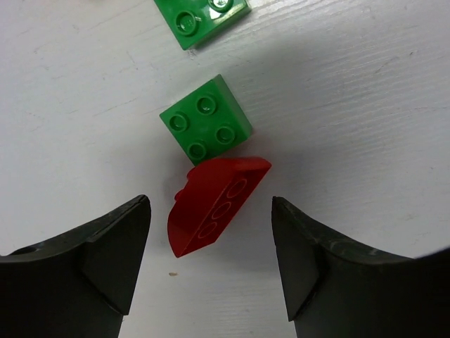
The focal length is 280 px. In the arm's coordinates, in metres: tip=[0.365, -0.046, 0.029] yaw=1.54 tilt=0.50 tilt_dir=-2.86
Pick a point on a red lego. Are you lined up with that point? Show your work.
Red lego: at (221, 183)
Spot straight below the gripper: (209, 202)
Offset right in the picture ≈ 0.008 m
Offset up in the picture ≈ 0.020 m
Picture right, in the arm's axes = (cos(yaw), sin(yaw)) = (cos(1.54), sin(1.54)) = (0.031, 1.000)
Picture up, in the arm's axes = (-sin(yaw), cos(yaw)) = (-1.000, 0.031)
Move = offset right * picture right + offset up * picture up = 0.008 * (0.031, 1.000) + 0.020 * (-1.000, 0.031) = (-0.020, 0.009) m
New position = tip + move = (0.365, -0.046) + (-0.020, 0.009) = (0.345, -0.037) m
Length of the move = sqrt((-0.020)^2 + 0.009^2) = 0.022 m
Lined up (within 0.02 m)? 0.022 >= 0.02, so no
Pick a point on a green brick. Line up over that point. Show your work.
Green brick: at (208, 123)
Spot straight below the gripper: (209, 202)
Offset right in the picture ≈ 0.001 m
Offset up in the picture ≈ 0.045 m
Picture right, in the arm's axes = (cos(yaw), sin(yaw)) = (cos(1.54), sin(1.54)) = (0.031, 1.000)
Picture up, in the arm's axes = (-sin(yaw), cos(yaw)) = (-1.000, 0.031)
Move = offset right * picture right + offset up * picture up = 0.001 * (0.031, 1.000) + 0.045 * (-1.000, 0.031) = (-0.045, 0.002) m
New position = tip + move = (0.365, -0.046) + (-0.045, 0.002) = (0.320, -0.044) m
Length of the move = sqrt((-0.045)^2 + 0.002^2) = 0.045 m
Lined up before moving (within 0.02 m)? 0.045 >= 0.02, so no
